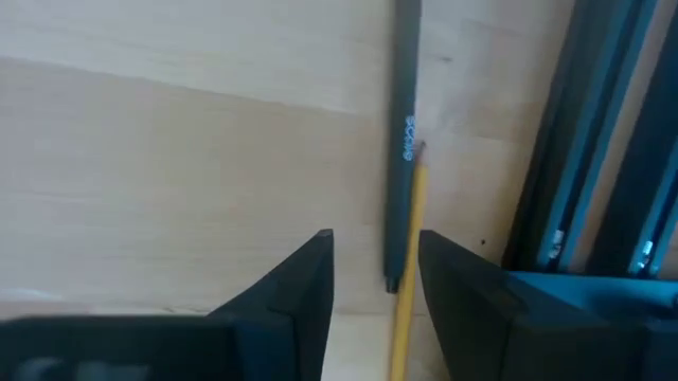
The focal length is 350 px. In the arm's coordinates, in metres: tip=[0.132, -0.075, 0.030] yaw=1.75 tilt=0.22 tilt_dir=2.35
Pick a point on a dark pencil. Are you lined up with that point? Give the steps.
Dark pencil: pixel (396, 191)
Going straight down, the gripper lands at: (343, 209)
Offset right in the image ~ 0.024 m
Offset up in the image ~ 0.008 m
Image right, in the arm's axes = (cos(yaw), sin(yaw)) = (cos(1.75), sin(1.75)) = (-0.178, 0.984)
Image up, in the arm's axes = (-sin(yaw), cos(yaw)) = (-0.984, -0.178)
Move = offset right * image right + offset up * image up = 0.024 * (-0.178, 0.984) + 0.008 * (-0.984, -0.178) = (-0.012, 0.022) m
New position = tip + move = (0.132, -0.075) + (-0.012, 0.022) = (0.120, -0.053) m
Length of the move = sqrt((-0.012)**2 + 0.022**2) = 0.025 m
Lined up (within 0.02 m)? 0.025 >= 0.02, so no
